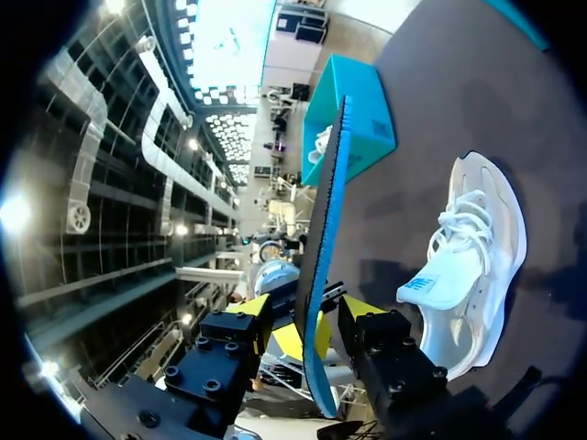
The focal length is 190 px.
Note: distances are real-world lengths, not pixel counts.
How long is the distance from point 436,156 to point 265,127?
780.1 cm

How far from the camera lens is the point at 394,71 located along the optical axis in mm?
329

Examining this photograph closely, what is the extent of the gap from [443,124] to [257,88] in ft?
24.524

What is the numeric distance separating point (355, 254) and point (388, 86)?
19.44 inches

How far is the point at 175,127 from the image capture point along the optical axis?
5124mm

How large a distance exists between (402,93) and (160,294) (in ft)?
25.893

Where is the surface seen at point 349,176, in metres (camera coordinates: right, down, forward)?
(0.136, -0.154, 0.585)

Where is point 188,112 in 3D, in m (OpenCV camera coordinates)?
(-4.603, -4.412, 5.528)

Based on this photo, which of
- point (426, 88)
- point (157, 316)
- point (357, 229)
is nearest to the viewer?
point (426, 88)

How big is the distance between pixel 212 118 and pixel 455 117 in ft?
28.046

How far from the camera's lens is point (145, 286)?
4.111 meters

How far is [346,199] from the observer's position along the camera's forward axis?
2.133 ft

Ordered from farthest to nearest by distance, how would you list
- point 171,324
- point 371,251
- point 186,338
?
point 186,338 → point 171,324 → point 371,251

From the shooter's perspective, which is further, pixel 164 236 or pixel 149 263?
pixel 164 236

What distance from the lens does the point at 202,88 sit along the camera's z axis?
4.792 metres

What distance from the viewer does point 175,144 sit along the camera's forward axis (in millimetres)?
5425

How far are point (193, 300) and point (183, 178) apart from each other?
16.858 ft

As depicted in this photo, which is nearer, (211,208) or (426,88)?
(426,88)

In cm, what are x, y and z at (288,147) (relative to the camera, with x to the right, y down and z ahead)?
(-68.1, -294.5, 683.1)

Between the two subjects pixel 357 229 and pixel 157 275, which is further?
pixel 157 275

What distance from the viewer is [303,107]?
5310mm

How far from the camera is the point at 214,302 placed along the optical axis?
7618 millimetres

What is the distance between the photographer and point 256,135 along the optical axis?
6.910 m
